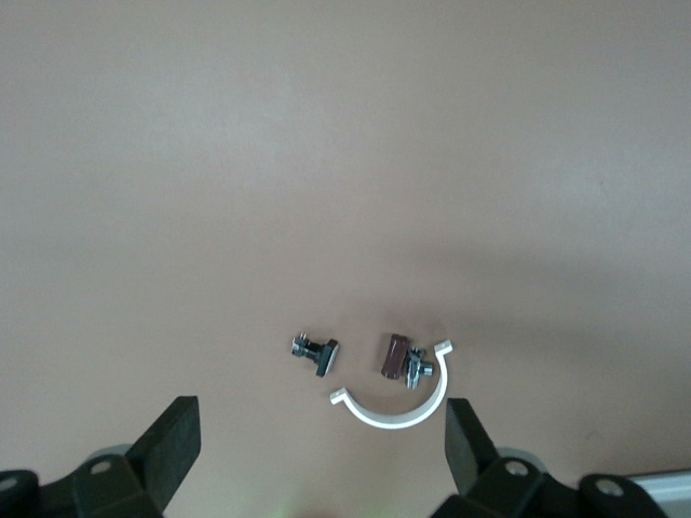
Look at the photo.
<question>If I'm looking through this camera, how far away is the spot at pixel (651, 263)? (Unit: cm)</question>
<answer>59.0</answer>
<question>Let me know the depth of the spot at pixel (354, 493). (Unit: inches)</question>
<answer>26.7</answer>
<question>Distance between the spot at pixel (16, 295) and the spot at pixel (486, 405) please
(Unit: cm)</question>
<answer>74.3</answer>
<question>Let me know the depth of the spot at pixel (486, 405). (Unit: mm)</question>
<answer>640</answer>
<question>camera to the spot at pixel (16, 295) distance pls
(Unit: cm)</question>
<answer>64.0</answer>
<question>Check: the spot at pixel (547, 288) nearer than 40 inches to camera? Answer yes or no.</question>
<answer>yes</answer>
